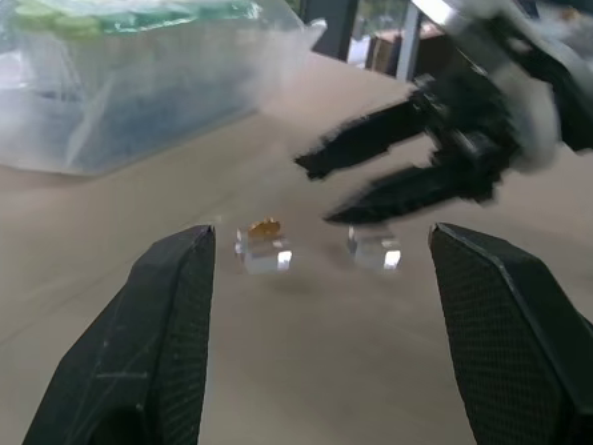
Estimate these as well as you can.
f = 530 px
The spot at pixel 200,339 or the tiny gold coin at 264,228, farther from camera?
the tiny gold coin at 264,228
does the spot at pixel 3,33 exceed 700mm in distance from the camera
no
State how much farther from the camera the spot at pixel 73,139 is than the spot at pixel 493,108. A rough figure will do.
roughly 136mm
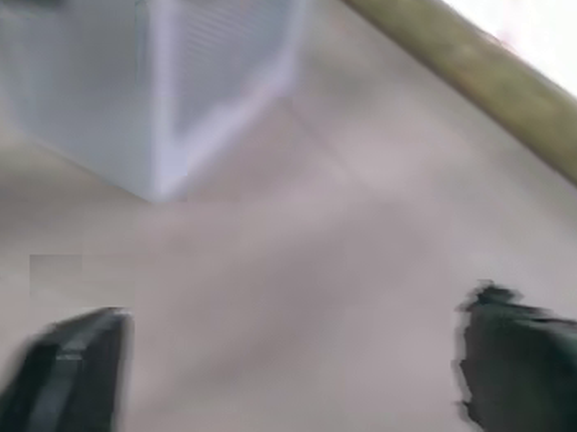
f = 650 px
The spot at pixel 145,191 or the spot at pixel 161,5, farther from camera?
the spot at pixel 145,191
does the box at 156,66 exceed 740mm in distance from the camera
no
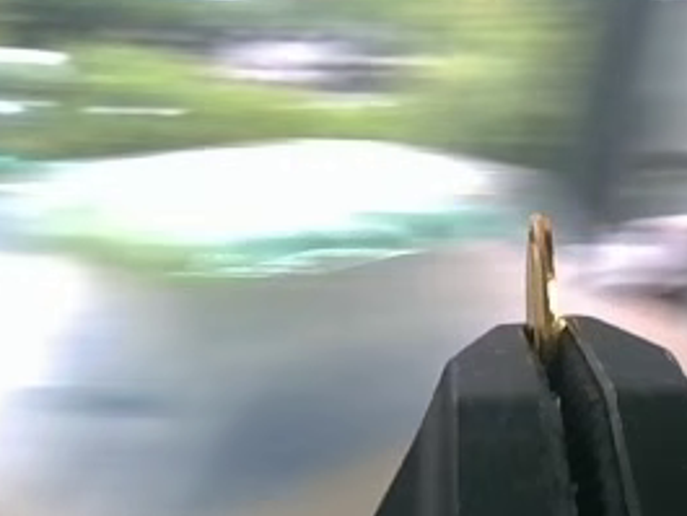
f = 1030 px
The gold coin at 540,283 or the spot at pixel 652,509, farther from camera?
the gold coin at 540,283
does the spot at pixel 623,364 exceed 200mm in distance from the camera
no
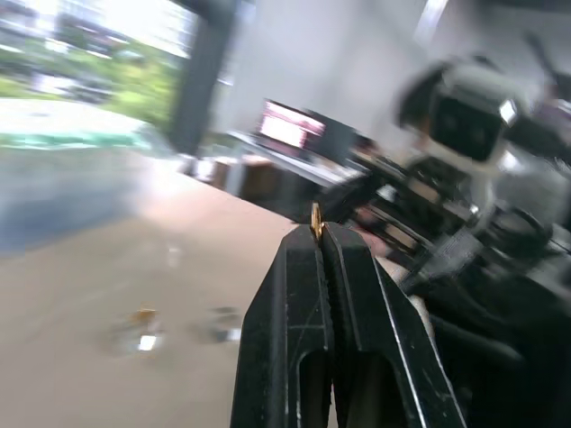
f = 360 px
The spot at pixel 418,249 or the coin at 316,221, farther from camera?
the spot at pixel 418,249
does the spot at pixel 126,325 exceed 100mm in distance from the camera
yes
